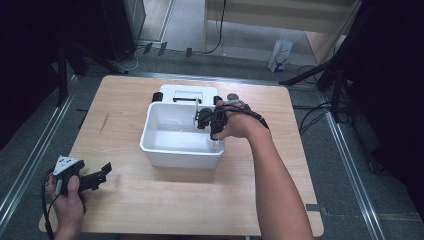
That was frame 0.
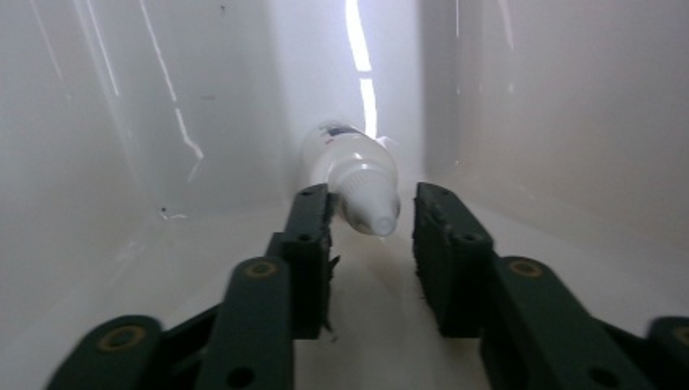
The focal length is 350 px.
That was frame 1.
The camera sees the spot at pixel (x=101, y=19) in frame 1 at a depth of 13.6 centimetres.
